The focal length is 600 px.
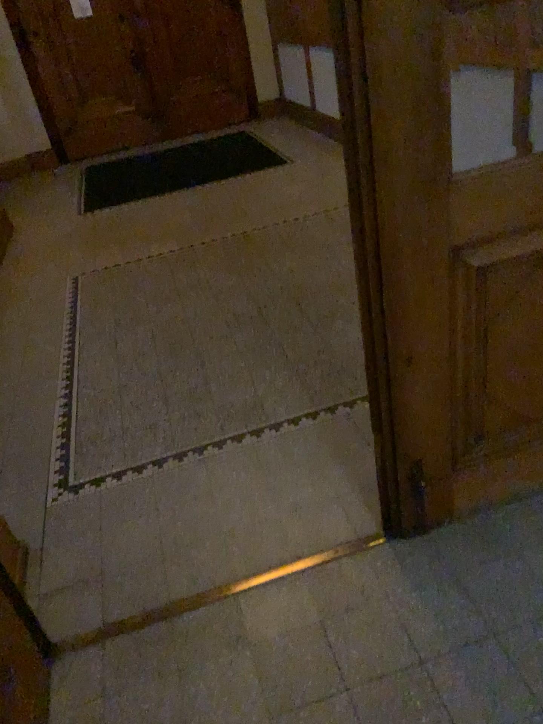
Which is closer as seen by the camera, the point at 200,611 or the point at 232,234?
the point at 200,611

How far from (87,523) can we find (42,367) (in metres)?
1.28

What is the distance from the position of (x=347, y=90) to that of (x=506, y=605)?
1.34 m

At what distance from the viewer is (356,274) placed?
55.2 inches

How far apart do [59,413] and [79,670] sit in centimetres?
134

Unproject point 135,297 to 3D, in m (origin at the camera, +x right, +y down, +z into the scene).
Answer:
(-0.84, -0.36, 3.72)

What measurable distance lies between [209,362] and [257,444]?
685mm

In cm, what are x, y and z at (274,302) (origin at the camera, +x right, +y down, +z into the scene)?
(2, -29, 333)

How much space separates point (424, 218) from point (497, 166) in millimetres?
219

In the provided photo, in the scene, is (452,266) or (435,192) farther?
(452,266)

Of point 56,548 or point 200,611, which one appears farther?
point 56,548

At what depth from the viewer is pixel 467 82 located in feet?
12.2

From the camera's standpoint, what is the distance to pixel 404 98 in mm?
1187

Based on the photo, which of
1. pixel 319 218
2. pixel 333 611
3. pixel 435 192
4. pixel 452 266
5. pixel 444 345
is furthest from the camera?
pixel 319 218

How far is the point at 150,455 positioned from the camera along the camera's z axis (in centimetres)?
237

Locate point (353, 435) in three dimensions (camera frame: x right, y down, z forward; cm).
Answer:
(32, 31, 228)

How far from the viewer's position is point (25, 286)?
4223mm

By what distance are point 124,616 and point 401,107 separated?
154 centimetres

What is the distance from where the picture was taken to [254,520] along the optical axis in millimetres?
1995

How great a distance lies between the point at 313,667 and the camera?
152 centimetres

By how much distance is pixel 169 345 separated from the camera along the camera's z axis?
311 cm

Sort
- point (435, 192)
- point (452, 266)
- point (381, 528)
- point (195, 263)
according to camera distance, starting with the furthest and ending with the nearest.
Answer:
point (195, 263) → point (381, 528) → point (452, 266) → point (435, 192)

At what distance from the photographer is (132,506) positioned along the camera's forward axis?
2.15 meters
